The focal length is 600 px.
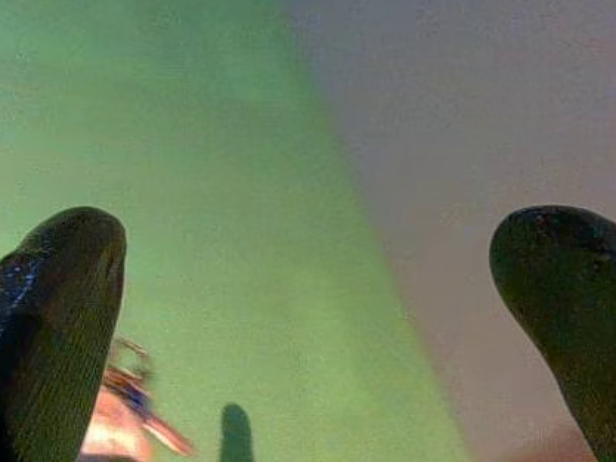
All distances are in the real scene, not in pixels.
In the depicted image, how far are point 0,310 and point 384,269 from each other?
14.40 inches

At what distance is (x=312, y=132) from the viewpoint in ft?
1.587

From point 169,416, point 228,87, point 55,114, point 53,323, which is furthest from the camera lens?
point 228,87

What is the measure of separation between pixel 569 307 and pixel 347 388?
265 millimetres

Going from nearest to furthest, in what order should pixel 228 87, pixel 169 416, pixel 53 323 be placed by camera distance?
pixel 53 323 → pixel 169 416 → pixel 228 87

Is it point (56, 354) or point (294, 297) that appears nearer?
point (56, 354)

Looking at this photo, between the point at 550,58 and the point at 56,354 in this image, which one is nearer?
the point at 56,354

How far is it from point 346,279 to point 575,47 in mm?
190

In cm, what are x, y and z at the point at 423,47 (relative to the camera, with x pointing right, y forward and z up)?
(8.2, 42.2, 13.0)

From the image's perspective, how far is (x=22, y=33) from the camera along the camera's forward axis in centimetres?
39.3

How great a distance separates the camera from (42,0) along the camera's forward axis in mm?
424

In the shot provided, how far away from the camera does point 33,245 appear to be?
0.262ft

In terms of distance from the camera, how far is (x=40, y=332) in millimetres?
65

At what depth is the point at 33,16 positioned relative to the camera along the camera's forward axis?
0.408m

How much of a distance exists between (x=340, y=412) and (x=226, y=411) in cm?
6.6

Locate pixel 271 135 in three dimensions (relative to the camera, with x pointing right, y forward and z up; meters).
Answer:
(-0.028, 0.454, 0.073)

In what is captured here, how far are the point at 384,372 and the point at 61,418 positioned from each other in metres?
0.303

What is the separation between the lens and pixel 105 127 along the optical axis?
0.374 m

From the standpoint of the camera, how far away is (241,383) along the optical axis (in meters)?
0.308

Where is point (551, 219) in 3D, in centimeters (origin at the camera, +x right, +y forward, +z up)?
(3.7, 9.3, 0.2)

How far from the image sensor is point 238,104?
1.504 ft

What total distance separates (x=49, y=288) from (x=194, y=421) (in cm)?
22.8

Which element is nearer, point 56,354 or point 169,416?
point 56,354
